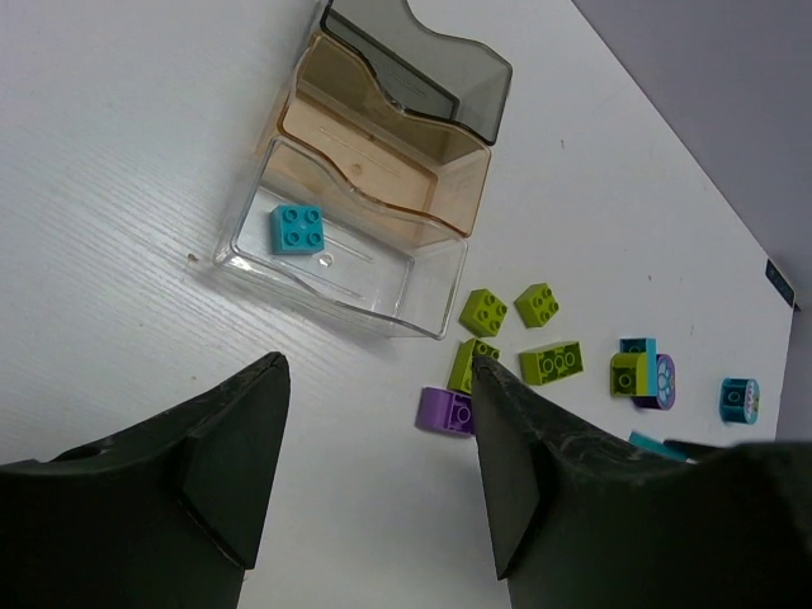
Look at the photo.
**Question:** If a robot mixed up left and right and fetched what it thought was the right one of the teal-blue lego near column 297, row 225 and the purple lego near column 444, row 411 in this image, which would it bring, the purple lego near column 444, row 411 or the teal-blue lego near column 297, row 225?
**Answer:** the teal-blue lego

**Question:** In top-left-origin pixel coordinates, is the y of the teal-blue lego near column 297, row 225 minus the y of the purple lego near column 444, row 411 negative or positive?
**Answer:** negative

**Question:** If the arm is centered on the purple lego near column 444, row 411 and needs to be centered on the teal-blue lego near column 297, row 225, does it move left or right in the camera view?
**Answer:** left

